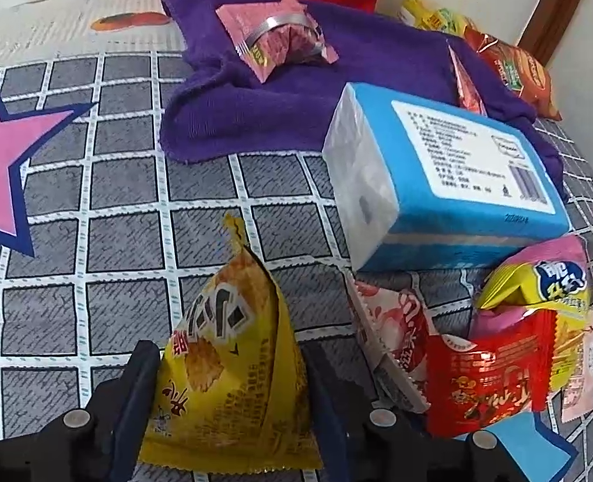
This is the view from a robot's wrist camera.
* **nearest to cam (the surface at (345, 474)|the surface at (120, 257)):** The surface at (345, 474)
* **camera distance the surface at (140, 136) minus the surface at (224, 424):** 0.104 m
* **far object the surface at (308, 284) vs the surface at (46, 26):** The surface at (46, 26)
* **the surface at (228, 421) depth value:** 0.091 m
* **distance the surface at (46, 26) to the surface at (120, 257):** 0.308 m
